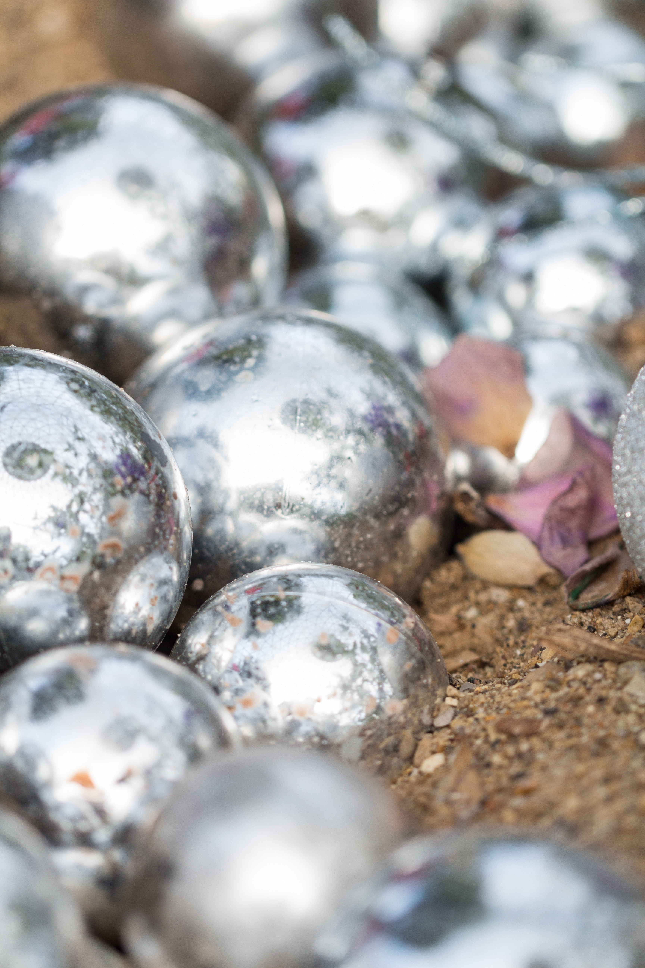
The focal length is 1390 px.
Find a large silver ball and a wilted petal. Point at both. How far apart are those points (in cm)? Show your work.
Large silver ball: pixel (298, 450), depth: about 24.2 cm
Wilted petal: pixel (481, 393), depth: about 28.8 cm
Offset in the image plane: about 3.9 cm
Depth offset = 28.8 - 24.2 = 4.6 cm
Straight-line distance = sqrt(offset in the image plane^2 + depth offset^2) = sqrt(3.9^2 + 4.6^2) = 6.0 cm
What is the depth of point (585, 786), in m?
0.197
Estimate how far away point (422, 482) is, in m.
0.255
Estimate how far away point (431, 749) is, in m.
0.218
